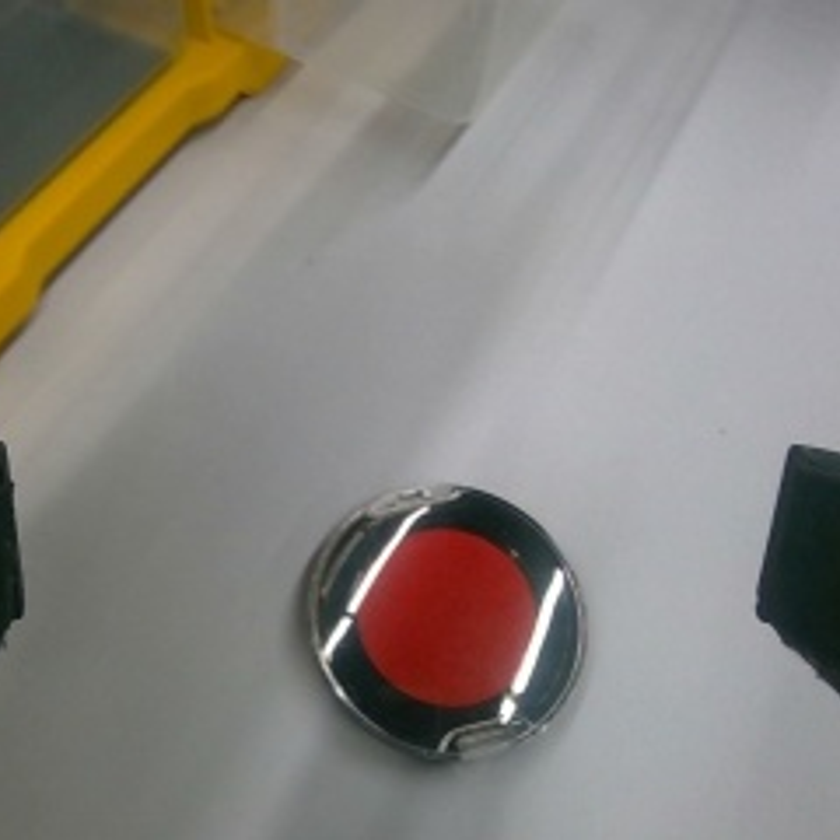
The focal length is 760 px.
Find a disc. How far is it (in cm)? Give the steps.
Pixel: (446, 621)
Edge pixels: (311, 635), (583, 610)
Span in pixels = √((583 - 311)² + (635 - 610)²) = 273 px
Real span ≈ 6.3 cm
Depth = focal length × real span / span in pixels = 760 × 6.3 / 273 = 17.5 cm
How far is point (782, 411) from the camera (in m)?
0.207
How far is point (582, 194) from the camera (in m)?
0.249
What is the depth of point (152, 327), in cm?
22.6
